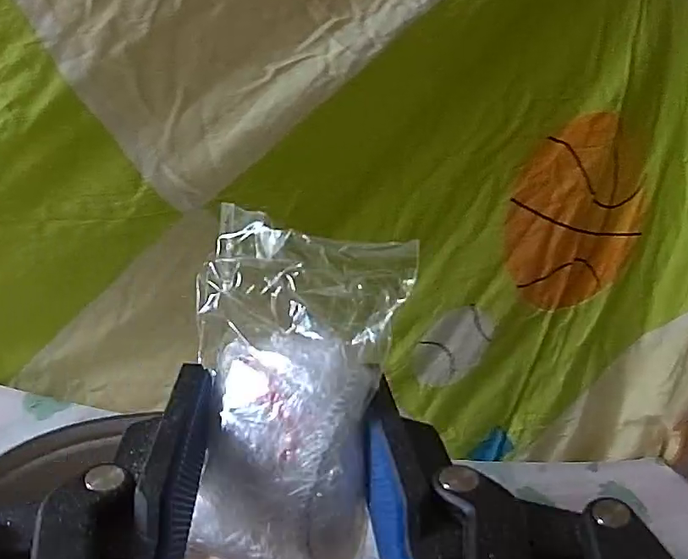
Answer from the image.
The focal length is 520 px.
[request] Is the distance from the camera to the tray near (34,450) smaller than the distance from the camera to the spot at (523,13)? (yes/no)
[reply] yes
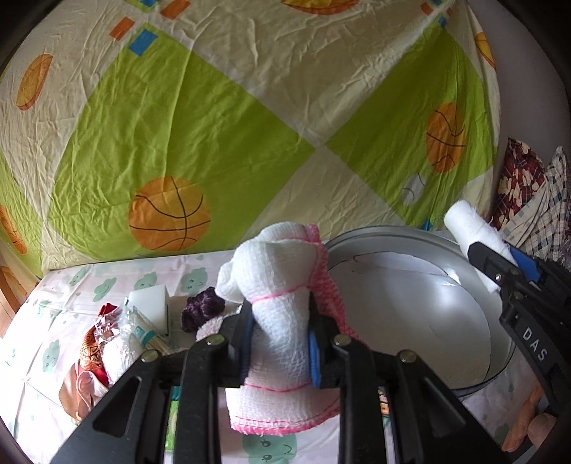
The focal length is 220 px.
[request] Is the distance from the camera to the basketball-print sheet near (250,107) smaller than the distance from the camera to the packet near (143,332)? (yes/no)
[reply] no
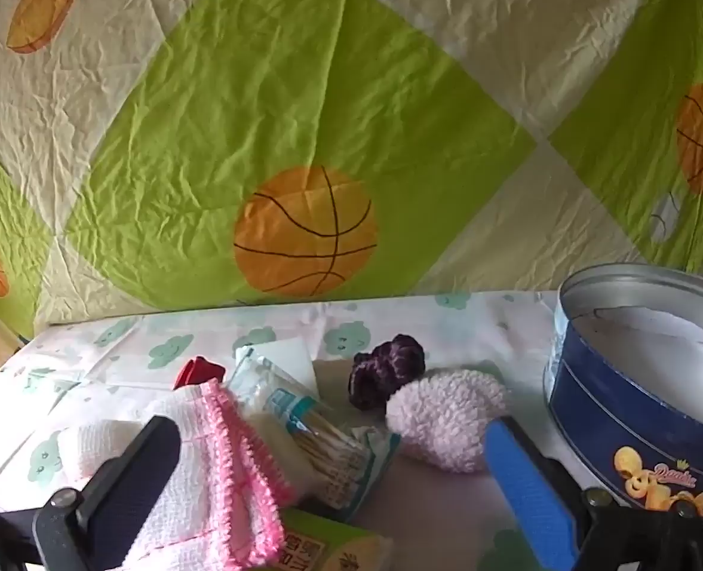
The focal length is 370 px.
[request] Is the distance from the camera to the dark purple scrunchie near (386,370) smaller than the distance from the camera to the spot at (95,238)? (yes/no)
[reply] yes
